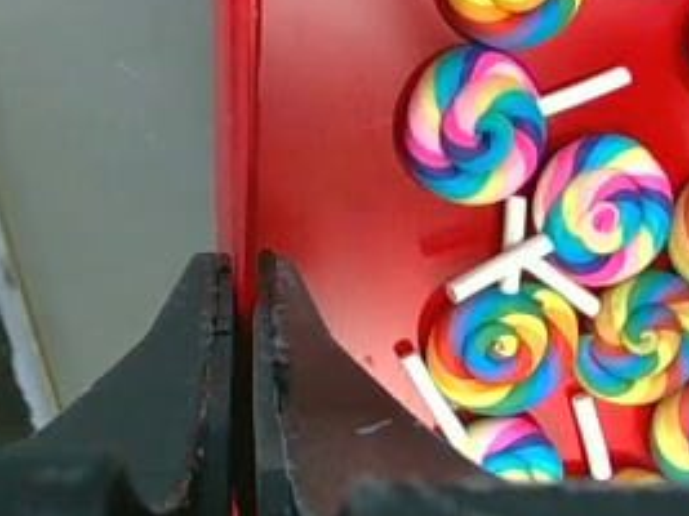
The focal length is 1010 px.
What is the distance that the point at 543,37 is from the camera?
0.161 metres

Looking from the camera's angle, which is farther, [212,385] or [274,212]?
[274,212]

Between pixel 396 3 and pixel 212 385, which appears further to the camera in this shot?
pixel 396 3

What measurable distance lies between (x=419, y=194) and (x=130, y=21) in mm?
172

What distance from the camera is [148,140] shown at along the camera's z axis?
314mm

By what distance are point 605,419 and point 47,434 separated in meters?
0.124

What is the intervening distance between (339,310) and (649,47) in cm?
6.7

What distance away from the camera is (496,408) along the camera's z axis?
17.9cm

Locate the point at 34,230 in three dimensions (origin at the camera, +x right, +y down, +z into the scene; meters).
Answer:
(-0.104, -0.009, 0.330)

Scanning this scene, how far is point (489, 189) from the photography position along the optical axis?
167 millimetres

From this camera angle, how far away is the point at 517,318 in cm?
17.6

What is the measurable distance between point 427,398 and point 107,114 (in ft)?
0.582

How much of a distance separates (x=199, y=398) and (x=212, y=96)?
225 millimetres

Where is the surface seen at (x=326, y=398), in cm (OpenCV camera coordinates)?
(-0.2, 1.3, 9.4)

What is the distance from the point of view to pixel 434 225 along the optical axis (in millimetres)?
172

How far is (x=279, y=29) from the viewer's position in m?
0.155

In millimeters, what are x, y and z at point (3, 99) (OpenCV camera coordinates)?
(-113, -52, 323)

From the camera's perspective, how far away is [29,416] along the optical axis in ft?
1.080

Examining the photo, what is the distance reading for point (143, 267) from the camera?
323mm
